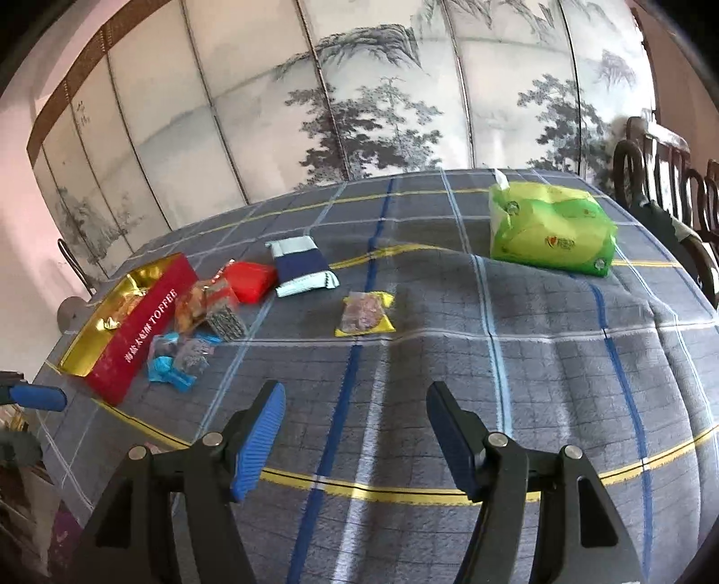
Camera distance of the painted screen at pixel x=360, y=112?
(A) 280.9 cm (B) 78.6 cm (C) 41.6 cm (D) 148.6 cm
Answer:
B
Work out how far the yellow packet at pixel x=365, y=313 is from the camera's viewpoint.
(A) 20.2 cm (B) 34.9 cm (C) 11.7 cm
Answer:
A
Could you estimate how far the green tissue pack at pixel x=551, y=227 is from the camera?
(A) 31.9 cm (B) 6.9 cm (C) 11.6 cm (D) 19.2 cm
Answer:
D
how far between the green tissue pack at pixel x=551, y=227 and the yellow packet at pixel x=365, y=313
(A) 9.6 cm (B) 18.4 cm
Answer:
B
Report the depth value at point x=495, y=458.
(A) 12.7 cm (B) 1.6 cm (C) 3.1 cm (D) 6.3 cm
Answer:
D
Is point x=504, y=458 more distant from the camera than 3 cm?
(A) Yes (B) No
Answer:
A
